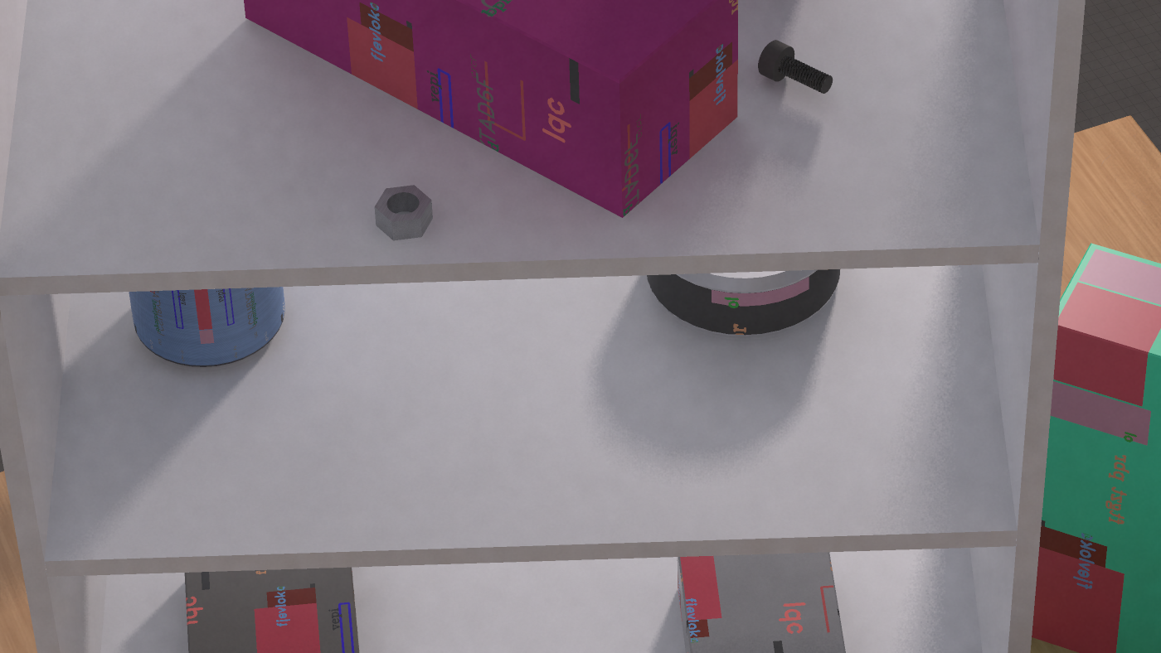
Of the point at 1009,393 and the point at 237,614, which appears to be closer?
the point at 1009,393

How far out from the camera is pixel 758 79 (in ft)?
5.308

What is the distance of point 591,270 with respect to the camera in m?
1.551

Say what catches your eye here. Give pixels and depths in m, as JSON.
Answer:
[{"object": "bolt", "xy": [786, 65], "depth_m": 1.608}]

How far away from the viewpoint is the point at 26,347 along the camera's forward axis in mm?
1630

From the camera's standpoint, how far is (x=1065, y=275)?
2246 mm

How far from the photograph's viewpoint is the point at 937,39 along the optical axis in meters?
1.633

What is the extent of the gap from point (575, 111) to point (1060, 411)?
47.7 cm

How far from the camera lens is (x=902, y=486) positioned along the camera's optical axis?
66.16 inches

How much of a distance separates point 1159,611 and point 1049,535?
66mm

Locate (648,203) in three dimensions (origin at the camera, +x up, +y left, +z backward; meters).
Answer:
(0.048, -0.026, -1.568)

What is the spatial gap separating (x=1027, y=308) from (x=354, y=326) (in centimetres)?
31.7

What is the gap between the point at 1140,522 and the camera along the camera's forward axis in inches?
77.40

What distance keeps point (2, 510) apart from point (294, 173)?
60.8 cm

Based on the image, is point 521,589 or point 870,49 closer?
point 870,49

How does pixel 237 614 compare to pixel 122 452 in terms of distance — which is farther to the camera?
pixel 237 614

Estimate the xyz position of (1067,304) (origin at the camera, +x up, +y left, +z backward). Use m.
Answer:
(0.010, -0.230, -1.911)

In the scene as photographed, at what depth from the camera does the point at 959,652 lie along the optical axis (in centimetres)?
182.8
